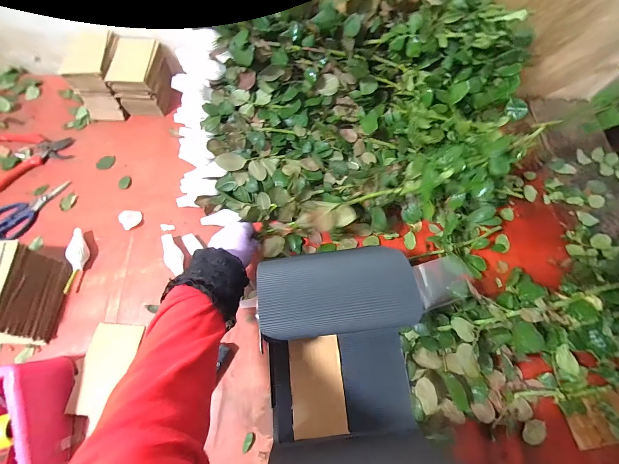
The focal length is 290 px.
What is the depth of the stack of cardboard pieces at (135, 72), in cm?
68.7
